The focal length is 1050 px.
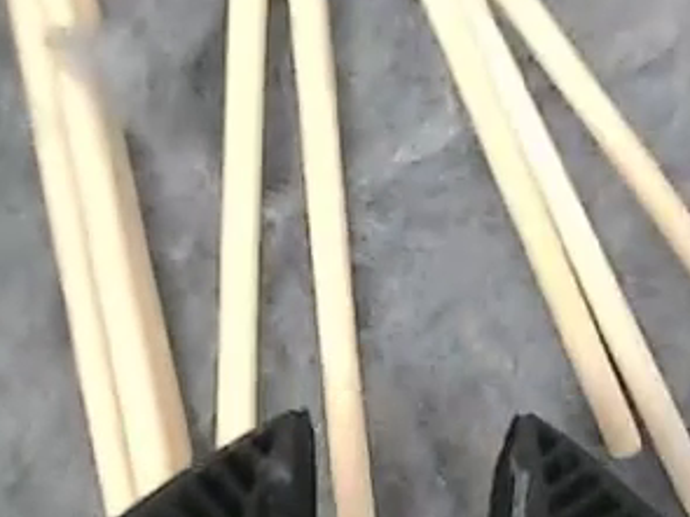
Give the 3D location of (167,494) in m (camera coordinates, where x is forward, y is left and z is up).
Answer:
(0.110, 0.018, -0.025)

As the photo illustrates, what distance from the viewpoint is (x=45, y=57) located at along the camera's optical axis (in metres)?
0.161

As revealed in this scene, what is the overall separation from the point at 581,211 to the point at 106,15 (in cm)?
8.2

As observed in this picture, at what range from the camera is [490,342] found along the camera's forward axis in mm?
172

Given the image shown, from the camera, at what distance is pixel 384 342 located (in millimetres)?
169

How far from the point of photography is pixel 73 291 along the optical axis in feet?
0.522

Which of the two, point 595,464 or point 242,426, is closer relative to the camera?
point 595,464

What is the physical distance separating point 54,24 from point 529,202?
79 millimetres

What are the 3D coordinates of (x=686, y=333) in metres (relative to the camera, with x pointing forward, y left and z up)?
(0.178, -0.059, -0.013)

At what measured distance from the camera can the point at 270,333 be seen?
16.6cm

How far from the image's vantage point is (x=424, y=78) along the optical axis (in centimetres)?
17.2

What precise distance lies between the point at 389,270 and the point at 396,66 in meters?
0.033

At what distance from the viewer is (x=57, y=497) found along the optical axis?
160 mm

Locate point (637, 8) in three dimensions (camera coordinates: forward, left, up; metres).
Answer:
(0.178, -0.050, 0.042)

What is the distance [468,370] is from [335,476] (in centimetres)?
2.8

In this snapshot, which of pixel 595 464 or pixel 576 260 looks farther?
pixel 576 260

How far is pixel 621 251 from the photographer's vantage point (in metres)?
0.177

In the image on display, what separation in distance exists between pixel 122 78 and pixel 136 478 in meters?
0.061

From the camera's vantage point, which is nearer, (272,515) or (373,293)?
(272,515)

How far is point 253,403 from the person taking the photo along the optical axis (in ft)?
0.538
